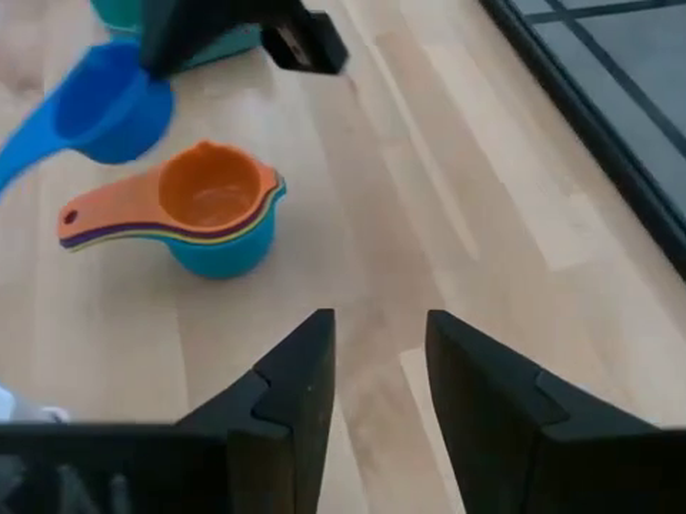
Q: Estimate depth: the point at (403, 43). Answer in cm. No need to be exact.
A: I'd say 49 centimeters.
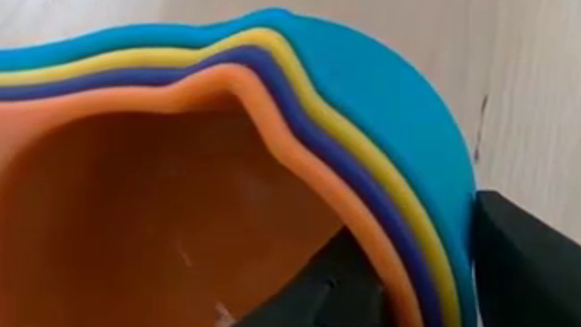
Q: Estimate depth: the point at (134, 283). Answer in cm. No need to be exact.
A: I'd say 12 centimeters.
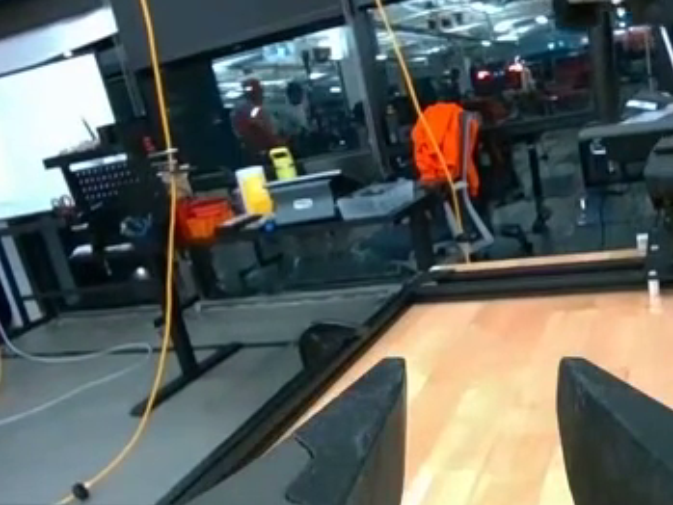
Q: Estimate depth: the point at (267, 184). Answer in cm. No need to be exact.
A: I'd say 262 centimeters.
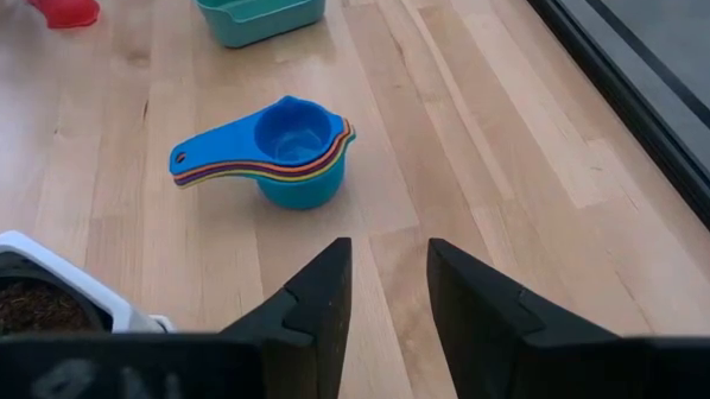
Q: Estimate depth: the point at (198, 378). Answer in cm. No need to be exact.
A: I'd say 3 centimeters.
